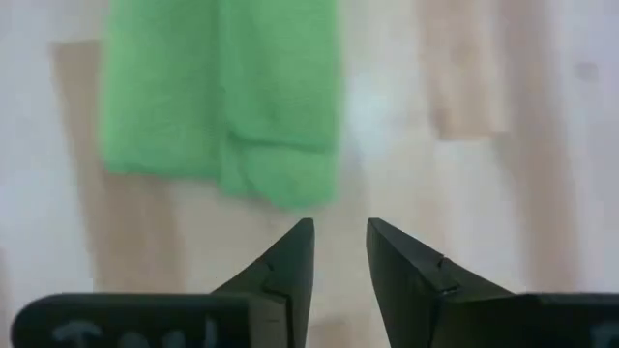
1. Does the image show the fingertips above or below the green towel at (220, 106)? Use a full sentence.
The fingertips appear below the green towel at (220, 106) in the image.
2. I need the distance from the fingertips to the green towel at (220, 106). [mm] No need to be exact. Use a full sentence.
The green towel at (220, 106) is located 85 millimetres from the end effector's fingertips.
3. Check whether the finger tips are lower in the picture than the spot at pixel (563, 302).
No.
